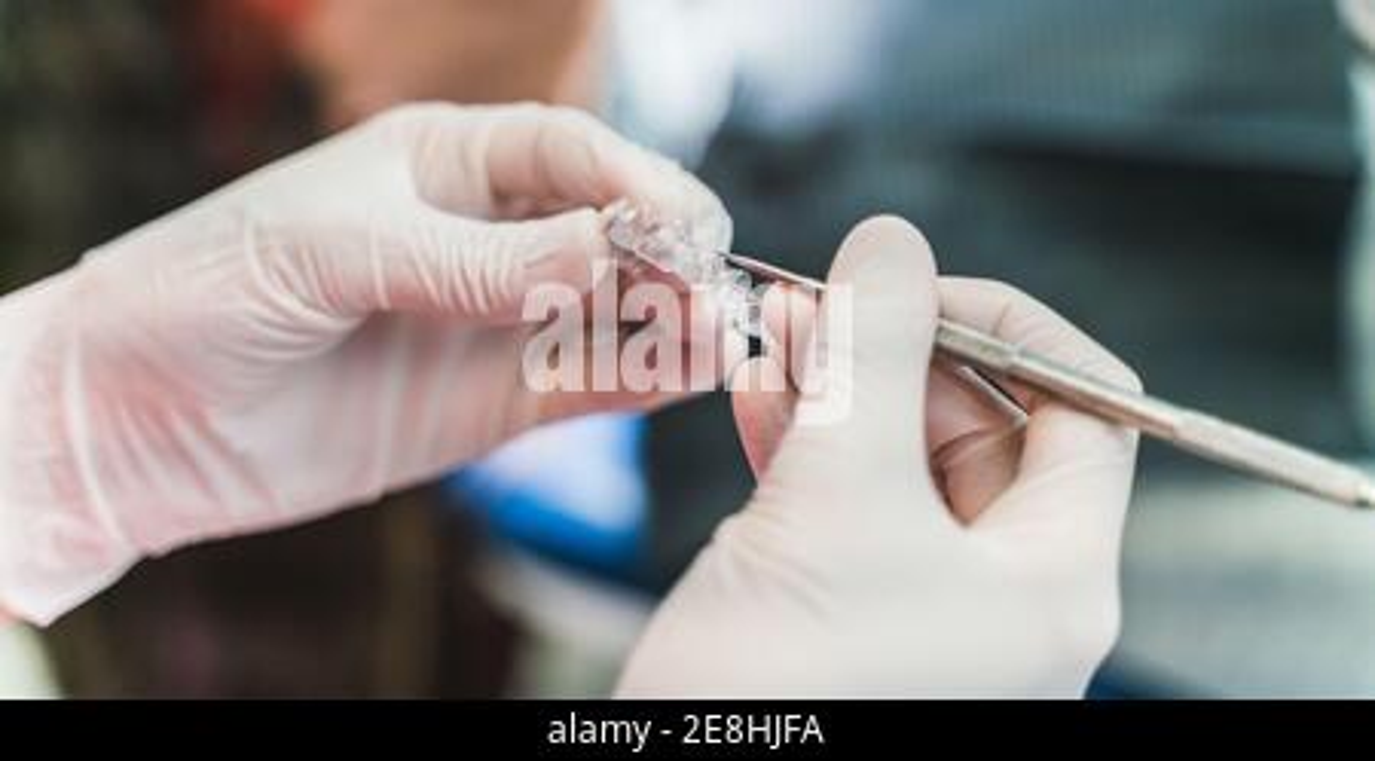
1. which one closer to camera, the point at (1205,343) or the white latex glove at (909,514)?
white latex glove at (909,514)
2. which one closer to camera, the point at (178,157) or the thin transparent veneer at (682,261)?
thin transparent veneer at (682,261)
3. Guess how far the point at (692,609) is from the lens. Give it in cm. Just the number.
49.9
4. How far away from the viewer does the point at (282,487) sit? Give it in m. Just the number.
0.609
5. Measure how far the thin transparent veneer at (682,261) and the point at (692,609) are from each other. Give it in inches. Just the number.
3.1
